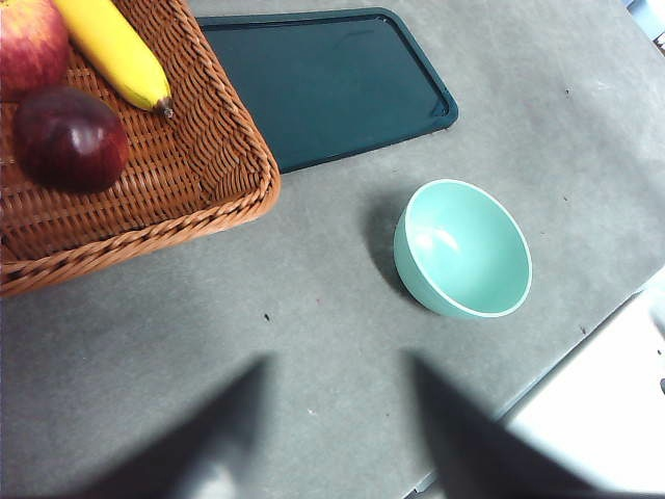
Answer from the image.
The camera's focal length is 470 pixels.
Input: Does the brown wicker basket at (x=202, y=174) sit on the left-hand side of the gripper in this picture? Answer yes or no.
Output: Yes
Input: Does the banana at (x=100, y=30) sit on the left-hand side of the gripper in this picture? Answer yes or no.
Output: Yes
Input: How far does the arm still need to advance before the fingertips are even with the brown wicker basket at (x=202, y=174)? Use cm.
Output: 24.1
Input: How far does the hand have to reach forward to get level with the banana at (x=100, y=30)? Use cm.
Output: 24.6
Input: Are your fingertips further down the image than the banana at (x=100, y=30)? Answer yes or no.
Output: Yes
